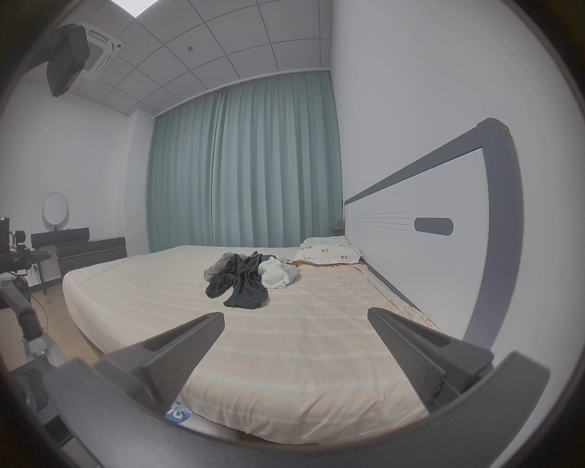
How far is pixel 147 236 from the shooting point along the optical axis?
2.285m

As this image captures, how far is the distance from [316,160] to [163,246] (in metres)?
2.747

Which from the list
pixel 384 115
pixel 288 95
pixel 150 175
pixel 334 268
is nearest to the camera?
pixel 384 115

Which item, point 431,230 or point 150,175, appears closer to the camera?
point 431,230

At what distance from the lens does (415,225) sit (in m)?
0.398

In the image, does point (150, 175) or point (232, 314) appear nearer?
point (232, 314)

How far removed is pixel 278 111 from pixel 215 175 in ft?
3.976

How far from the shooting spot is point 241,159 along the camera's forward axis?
1912 millimetres

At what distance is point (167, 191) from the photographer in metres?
2.122

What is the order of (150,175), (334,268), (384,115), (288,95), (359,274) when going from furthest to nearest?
(150,175)
(288,95)
(334,268)
(359,274)
(384,115)

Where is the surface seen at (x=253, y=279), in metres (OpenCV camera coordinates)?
(-0.175, 0.203, 0.685)

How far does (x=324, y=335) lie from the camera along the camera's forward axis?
350 millimetres

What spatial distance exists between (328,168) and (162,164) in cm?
273.6

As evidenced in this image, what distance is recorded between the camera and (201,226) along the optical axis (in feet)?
6.773

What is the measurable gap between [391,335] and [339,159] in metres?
2.022

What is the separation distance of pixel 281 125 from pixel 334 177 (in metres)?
0.980

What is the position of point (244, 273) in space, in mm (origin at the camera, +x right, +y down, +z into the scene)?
(-222, 183, 705)

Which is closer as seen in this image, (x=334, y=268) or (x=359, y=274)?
(x=359, y=274)

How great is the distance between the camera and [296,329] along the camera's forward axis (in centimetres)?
38.1

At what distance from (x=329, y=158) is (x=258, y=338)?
1954 mm

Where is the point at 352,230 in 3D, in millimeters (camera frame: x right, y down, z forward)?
(480, -28, 1216)

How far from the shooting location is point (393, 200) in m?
0.538

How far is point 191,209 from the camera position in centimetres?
207.1
